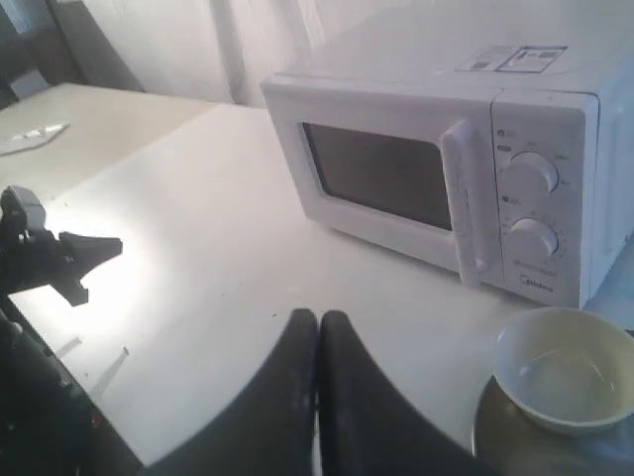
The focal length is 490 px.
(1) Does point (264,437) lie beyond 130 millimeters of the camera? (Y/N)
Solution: N
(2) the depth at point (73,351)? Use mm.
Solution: 702 millimeters
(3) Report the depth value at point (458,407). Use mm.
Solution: 432 millimeters
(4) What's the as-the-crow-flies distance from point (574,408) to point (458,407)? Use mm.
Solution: 92 millimeters
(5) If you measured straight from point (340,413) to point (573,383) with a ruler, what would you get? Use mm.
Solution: 398 millimeters
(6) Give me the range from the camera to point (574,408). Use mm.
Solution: 383 millimeters
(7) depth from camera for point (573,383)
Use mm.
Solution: 400 millimeters
